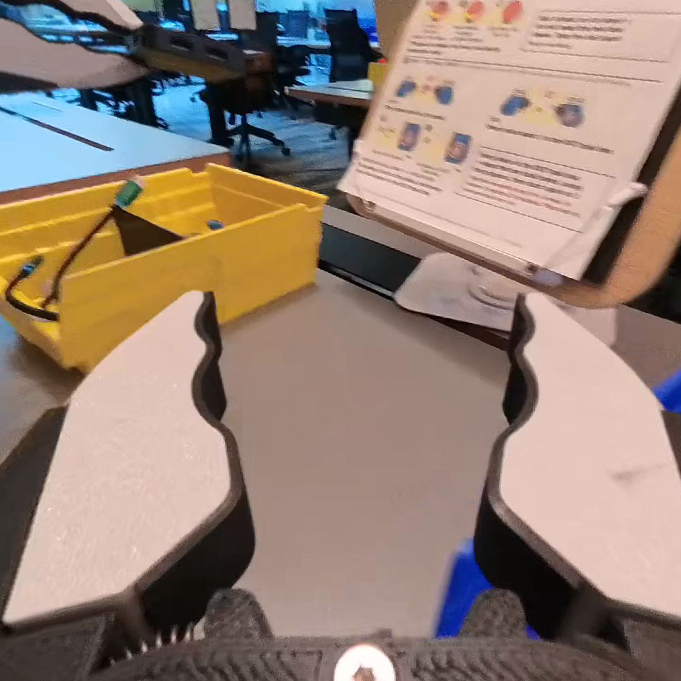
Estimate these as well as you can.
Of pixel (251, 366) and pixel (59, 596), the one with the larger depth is pixel (251, 366).
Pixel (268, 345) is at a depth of 49.0 centimetres.
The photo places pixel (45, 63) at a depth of 29.2 centimetres.
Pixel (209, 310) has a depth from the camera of 11.9 centimetres.
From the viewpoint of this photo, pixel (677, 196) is 33.9 centimetres away.
